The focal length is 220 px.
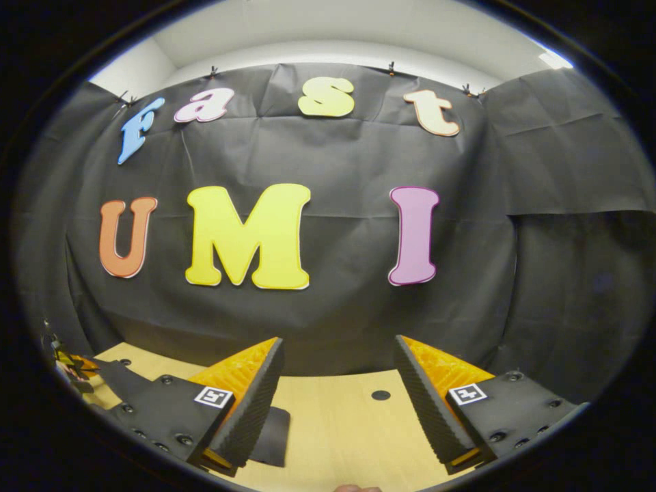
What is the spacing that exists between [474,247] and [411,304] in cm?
32.3

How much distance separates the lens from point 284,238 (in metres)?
0.596

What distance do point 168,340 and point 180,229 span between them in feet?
1.600

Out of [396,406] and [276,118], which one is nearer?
[396,406]

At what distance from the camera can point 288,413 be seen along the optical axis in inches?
16.55

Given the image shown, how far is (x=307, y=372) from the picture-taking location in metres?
0.653

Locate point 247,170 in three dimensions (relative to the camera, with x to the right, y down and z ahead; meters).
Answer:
(-0.243, -0.256, 0.590)

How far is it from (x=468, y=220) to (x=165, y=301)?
1075 millimetres

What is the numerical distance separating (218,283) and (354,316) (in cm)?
41.8

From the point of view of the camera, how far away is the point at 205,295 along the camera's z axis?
0.574 m

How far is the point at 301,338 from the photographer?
2.007 ft

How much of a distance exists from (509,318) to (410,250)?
1.930 ft

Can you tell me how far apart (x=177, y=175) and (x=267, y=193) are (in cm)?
33.5

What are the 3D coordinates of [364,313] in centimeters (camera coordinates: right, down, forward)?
(10.8, 23.1, 62.2)

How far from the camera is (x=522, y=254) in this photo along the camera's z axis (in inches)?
23.63

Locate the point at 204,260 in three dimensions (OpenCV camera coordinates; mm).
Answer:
(-362, 46, 571)

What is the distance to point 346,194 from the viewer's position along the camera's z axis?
62.1 cm

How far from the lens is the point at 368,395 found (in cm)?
53.0

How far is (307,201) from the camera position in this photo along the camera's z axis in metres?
0.607

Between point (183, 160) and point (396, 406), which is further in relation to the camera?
point (183, 160)
